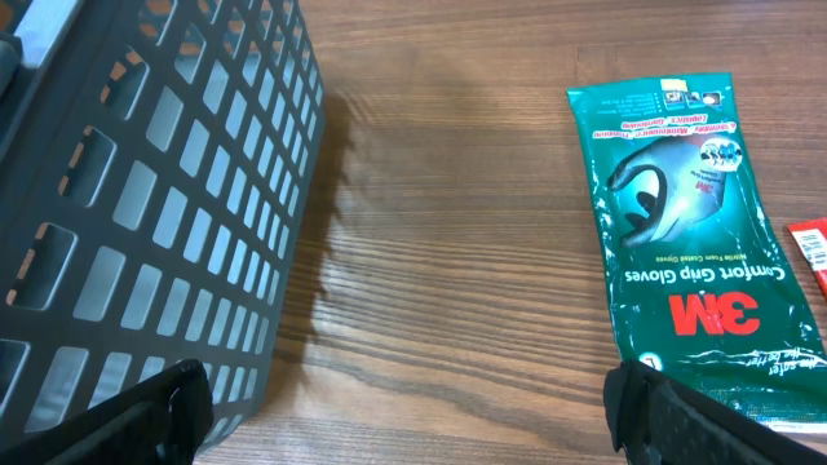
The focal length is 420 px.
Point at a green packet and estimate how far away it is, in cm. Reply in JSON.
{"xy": [713, 322], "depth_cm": 30.1}
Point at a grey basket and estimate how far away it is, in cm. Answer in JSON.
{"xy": [162, 118], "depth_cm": 17.8}
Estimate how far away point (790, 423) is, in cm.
27.6
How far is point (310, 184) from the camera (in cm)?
41.0
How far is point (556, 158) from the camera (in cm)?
38.3
